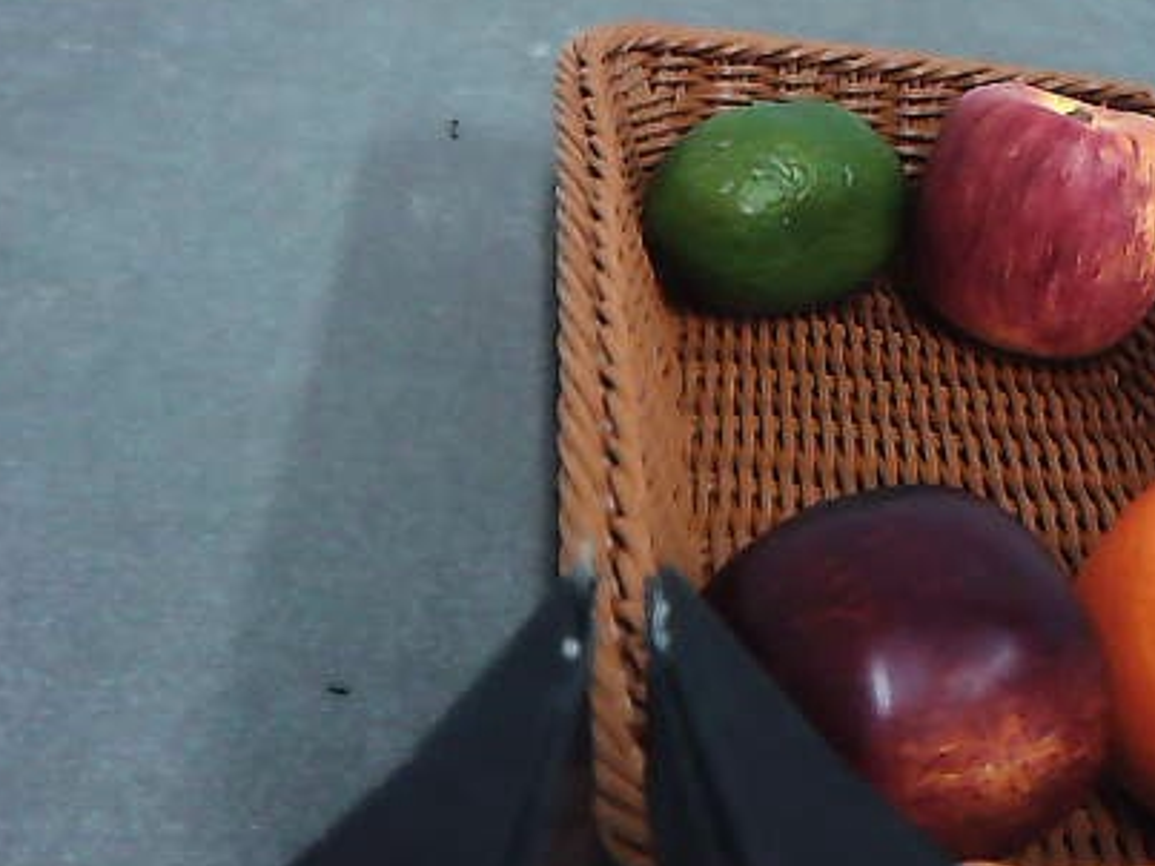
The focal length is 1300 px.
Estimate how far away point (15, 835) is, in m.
0.22
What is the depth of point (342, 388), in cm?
33.4
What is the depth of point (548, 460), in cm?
32.2
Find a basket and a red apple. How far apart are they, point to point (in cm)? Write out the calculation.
Basket: pixel (700, 422), depth ≈ 32.4 cm
Red apple: pixel (1050, 216), depth ≈ 33.2 cm
Gap across the image ≈ 10.3 cm
Depth gap = 33.2 − 32.4 = 0.8 cm
Distance = √(gap across the image² + depth gap²) = √(10.3² + 0.8²) = 10.3 cm
